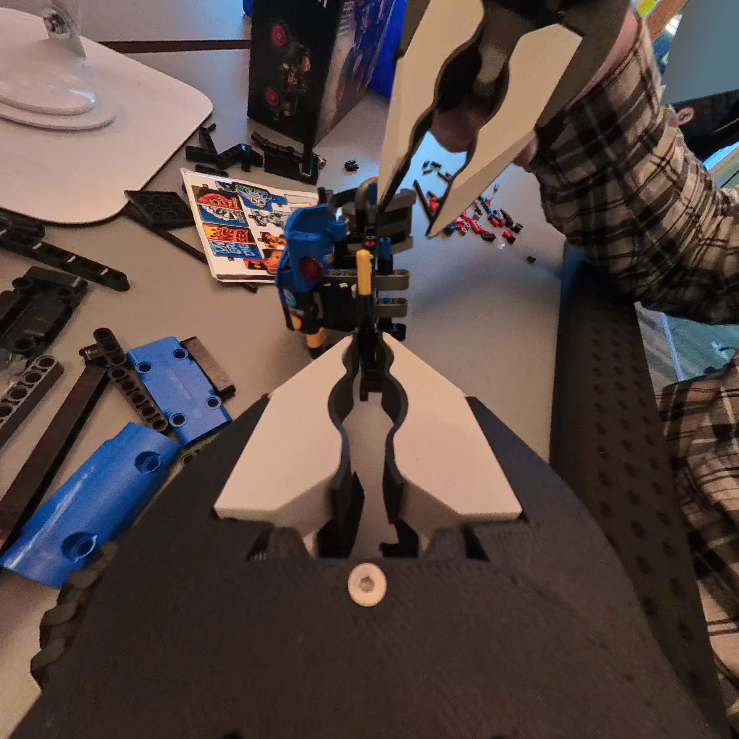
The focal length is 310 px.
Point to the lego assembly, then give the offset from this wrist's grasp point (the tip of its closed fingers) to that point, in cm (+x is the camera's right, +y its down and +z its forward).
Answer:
(344,280), offset (-1.2, -2.5, -1.1)

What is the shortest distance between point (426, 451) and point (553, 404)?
23.1cm

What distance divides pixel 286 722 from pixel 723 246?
46.1cm

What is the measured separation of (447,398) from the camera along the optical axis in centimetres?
9.3

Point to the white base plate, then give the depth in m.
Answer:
(80,137), 0.213 m

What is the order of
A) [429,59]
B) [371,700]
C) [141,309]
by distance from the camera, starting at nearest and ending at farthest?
[371,700] < [429,59] < [141,309]

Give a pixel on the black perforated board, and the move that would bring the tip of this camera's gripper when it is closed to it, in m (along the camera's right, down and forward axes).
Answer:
[599,400], offset (0.189, 0.041, 0.103)

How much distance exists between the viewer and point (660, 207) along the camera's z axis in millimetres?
278

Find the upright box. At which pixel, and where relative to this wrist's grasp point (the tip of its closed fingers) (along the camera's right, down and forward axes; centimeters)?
[304, 68], offset (-5.9, -25.4, 12.6)

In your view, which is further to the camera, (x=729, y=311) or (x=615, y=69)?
(x=729, y=311)

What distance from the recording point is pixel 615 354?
0.995 feet

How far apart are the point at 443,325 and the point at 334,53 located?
0.259 meters

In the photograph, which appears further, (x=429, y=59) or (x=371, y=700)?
(x=429, y=59)

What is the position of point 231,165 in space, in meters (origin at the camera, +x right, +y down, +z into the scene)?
(-0.118, -0.174, 0.265)

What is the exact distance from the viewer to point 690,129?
132.0 cm

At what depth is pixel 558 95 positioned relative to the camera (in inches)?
5.53

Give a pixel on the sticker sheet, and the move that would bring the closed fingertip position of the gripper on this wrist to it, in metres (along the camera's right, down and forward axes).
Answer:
[236, 228], offset (-0.097, -0.087, 0.073)

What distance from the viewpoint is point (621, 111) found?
8.92 inches

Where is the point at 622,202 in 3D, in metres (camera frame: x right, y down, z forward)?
(0.226, -0.149, 0.277)

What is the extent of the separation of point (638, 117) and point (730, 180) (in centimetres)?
469.7

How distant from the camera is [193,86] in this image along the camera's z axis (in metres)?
0.306

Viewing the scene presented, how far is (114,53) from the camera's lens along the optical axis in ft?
0.913
